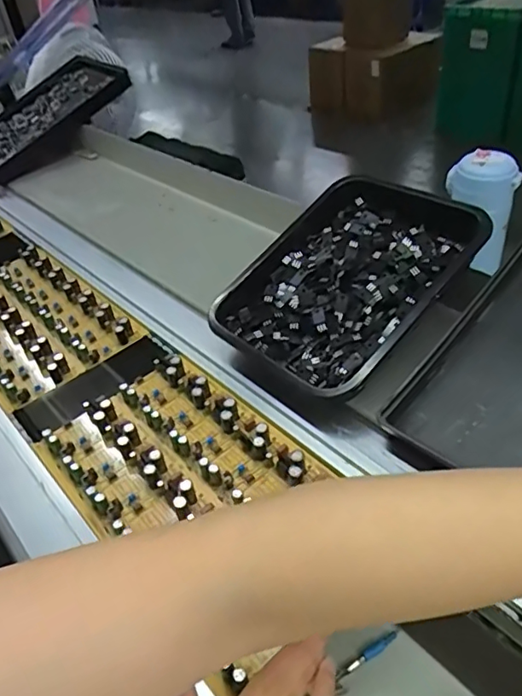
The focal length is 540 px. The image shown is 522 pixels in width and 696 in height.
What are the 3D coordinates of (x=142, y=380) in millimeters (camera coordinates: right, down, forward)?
(-105, 29, 481)

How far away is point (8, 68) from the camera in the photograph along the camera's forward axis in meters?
0.893

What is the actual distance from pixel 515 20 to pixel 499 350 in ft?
8.098

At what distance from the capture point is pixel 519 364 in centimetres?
39.2

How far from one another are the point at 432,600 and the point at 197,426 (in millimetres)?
258

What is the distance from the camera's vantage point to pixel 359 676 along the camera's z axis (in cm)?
37.7

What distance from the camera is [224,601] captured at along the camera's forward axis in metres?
0.183

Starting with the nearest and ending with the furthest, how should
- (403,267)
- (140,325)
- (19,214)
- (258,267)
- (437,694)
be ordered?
(437,694)
(403,267)
(258,267)
(140,325)
(19,214)

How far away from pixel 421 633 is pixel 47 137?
0.823 m

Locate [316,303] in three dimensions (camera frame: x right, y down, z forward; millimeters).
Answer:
(47, -38, 458)

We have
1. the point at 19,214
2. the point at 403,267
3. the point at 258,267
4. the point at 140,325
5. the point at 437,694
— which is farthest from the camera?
the point at 19,214

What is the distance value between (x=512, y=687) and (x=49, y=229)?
0.675 m

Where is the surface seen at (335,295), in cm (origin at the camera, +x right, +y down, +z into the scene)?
(6.2, -4.4, 45.1)

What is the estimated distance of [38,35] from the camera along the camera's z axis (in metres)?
0.755

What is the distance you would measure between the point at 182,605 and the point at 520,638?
222mm

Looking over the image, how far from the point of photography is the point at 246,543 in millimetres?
191

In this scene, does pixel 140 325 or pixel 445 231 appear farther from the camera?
pixel 140 325

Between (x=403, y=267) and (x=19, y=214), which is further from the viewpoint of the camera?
(x=19, y=214)

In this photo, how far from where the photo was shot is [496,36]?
232.8cm

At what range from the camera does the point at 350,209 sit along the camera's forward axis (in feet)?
1.692

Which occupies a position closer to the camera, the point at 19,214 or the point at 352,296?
the point at 352,296

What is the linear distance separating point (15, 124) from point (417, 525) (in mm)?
958

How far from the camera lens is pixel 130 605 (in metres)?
0.176
